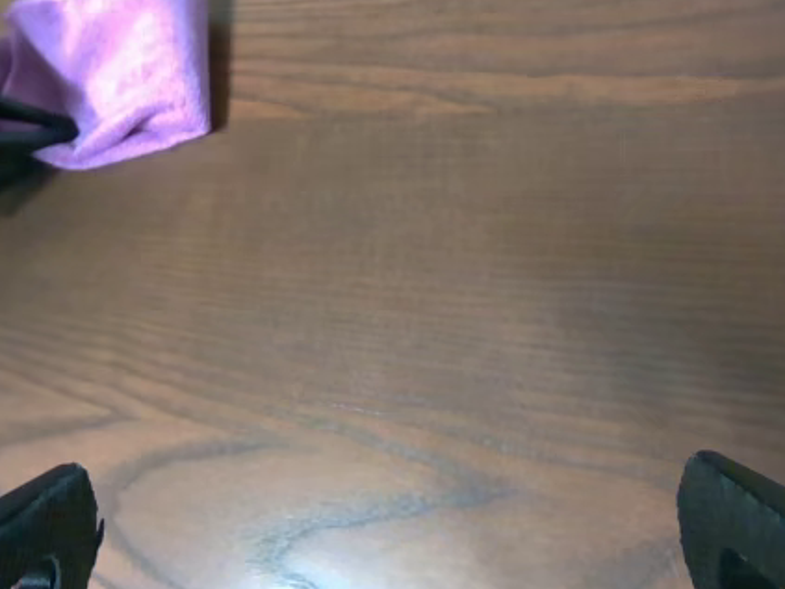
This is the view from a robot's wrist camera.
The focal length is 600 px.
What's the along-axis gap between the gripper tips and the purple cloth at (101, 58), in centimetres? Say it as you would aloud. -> Thirty-one centimetres
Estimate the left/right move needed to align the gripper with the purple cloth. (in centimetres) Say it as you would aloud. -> Left seventeen centimetres
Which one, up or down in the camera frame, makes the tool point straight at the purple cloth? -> Up
